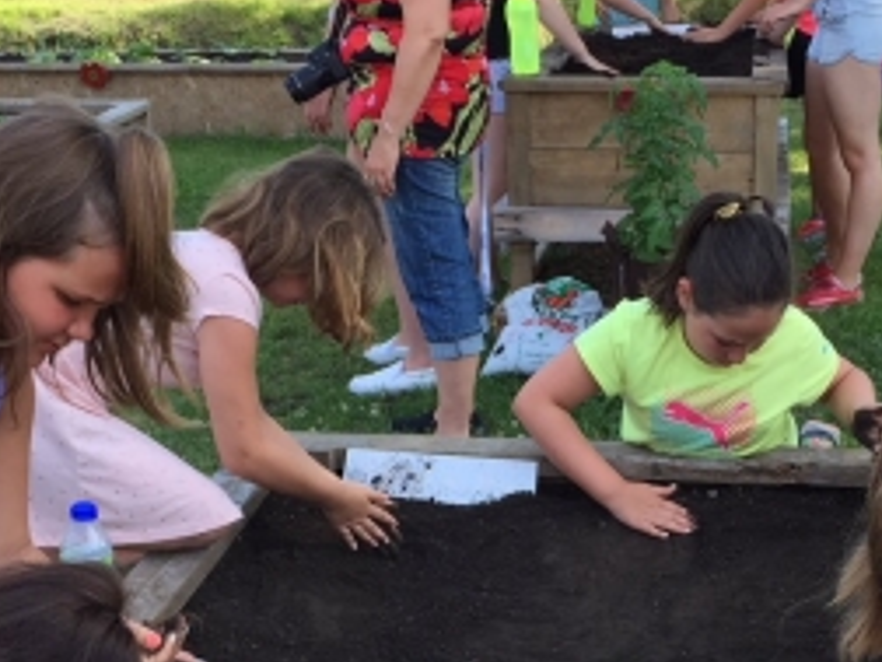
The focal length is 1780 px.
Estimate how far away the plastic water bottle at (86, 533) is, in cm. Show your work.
Opposite edges: (86, 499), (86, 564)
Physical size ≈ 13.2 cm
Size in pixels = 564 - 499 = 65 px
Distance from the camera = focal length × physical size / size in pixels = 1780 × 13.2 / 65 = 361.5 cm
